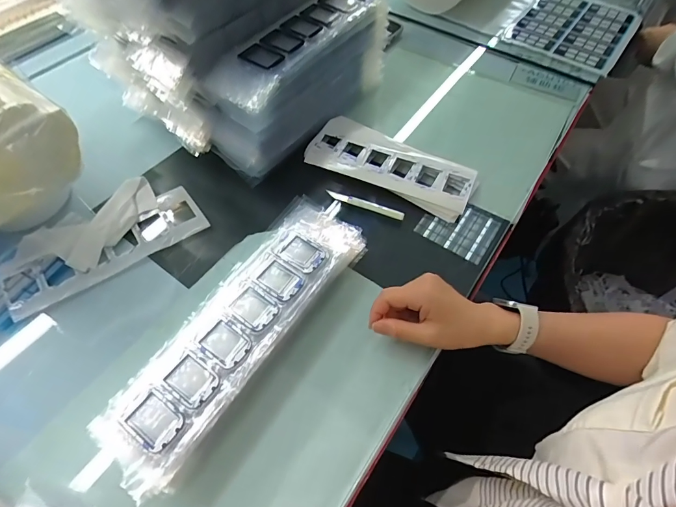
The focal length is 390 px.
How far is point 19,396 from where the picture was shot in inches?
15.26

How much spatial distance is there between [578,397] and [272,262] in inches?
17.72

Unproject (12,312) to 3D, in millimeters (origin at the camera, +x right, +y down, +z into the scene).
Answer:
(-360, 66, 426)

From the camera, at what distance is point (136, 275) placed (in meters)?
0.46

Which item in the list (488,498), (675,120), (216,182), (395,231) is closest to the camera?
(488,498)

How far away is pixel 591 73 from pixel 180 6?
0.74 meters

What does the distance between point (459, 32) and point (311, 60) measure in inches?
17.78

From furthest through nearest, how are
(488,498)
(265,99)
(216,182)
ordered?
(216,182), (265,99), (488,498)

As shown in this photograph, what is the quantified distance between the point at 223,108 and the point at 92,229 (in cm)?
22.0

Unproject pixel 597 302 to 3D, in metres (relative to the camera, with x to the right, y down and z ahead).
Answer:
(0.679, 0.129, 1.010)

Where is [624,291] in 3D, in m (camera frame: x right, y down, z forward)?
(0.754, 0.100, 1.013)

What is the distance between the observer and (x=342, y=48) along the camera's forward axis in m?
0.53

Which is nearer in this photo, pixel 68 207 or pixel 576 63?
pixel 68 207

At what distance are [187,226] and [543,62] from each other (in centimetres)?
73.8

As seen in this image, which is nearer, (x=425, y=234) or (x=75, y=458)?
(x=75, y=458)

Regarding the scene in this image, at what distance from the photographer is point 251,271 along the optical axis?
0.40m

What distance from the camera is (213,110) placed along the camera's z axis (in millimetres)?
490

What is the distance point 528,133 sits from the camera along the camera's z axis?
682mm

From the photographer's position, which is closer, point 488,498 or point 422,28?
point 488,498

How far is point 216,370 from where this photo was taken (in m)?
0.35

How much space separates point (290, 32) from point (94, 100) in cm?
33.6

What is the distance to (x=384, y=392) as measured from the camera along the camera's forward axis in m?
0.39

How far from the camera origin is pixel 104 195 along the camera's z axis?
709mm
